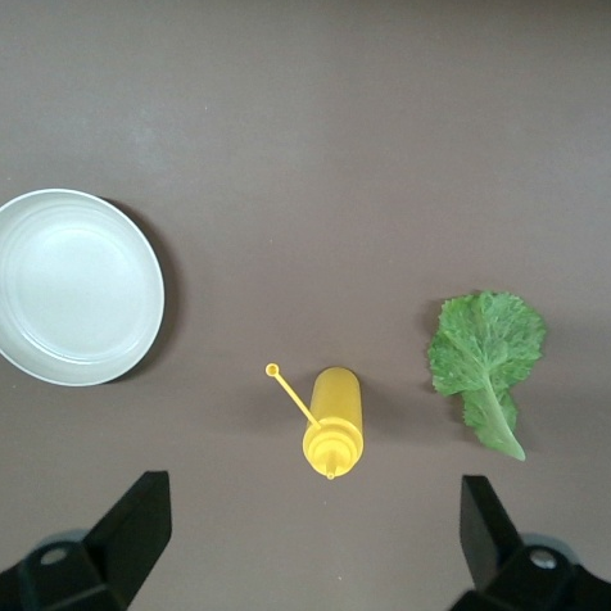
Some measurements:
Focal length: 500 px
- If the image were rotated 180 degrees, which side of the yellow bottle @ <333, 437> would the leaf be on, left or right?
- Left.
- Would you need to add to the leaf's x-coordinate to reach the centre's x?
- No.
